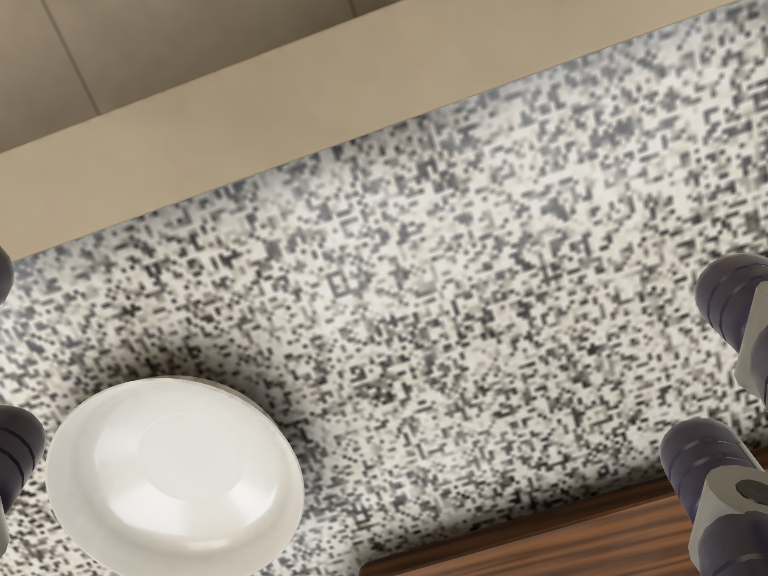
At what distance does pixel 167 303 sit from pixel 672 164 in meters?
0.395

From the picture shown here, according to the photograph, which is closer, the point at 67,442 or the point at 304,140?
the point at 304,140

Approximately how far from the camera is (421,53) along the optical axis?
395 mm

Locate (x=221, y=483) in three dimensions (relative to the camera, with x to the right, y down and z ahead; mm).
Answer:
(-140, 169, 534)

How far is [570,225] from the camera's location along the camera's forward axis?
0.468m

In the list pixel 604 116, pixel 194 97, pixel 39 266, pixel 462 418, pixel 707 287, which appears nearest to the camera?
pixel 707 287

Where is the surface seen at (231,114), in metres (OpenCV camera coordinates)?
(-0.100, -0.114, 0.406)

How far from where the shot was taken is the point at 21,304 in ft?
1.576

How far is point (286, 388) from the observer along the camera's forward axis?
20.12 inches

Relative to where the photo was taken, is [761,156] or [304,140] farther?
[761,156]

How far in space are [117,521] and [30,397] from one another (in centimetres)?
12.7

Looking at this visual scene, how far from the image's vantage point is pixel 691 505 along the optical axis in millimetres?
186

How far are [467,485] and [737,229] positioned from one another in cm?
30.4

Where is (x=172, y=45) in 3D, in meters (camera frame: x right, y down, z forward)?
(-0.450, -0.515, 1.316)

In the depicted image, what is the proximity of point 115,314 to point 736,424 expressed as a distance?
525 mm

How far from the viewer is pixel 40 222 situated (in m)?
0.428

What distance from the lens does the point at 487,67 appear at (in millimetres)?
399

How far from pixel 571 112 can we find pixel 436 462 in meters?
0.307

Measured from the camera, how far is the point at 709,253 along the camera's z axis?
1.569ft

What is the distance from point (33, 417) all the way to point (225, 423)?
0.315m

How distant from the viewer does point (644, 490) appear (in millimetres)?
537

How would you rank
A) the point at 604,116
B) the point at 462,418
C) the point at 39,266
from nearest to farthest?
the point at 604,116, the point at 39,266, the point at 462,418

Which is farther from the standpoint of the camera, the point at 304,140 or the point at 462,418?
the point at 462,418
